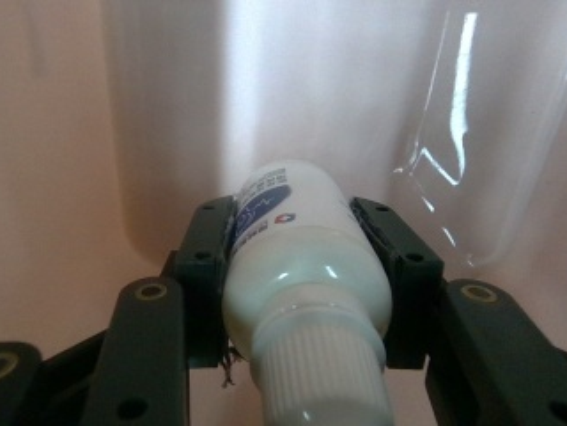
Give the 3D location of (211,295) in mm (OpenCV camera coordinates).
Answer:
(-14, 16, 75)

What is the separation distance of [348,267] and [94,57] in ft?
0.33

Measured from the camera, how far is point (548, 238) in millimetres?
149

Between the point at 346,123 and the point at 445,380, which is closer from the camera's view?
the point at 445,380

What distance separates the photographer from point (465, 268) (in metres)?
0.15

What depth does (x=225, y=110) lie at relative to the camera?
4.88 inches

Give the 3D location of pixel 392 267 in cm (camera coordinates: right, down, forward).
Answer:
(2.2, 1.1, 7.9)

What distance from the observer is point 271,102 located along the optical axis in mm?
123

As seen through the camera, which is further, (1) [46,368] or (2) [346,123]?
(2) [346,123]

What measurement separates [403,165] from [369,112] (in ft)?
0.07

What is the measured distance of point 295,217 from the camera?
0.255ft

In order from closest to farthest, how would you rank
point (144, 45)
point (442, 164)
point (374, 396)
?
point (374, 396), point (144, 45), point (442, 164)

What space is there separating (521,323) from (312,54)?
0.09 m

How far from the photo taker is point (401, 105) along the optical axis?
125 mm

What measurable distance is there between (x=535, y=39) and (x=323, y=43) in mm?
62

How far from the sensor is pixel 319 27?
0.11m

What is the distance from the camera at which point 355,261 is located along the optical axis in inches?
2.84
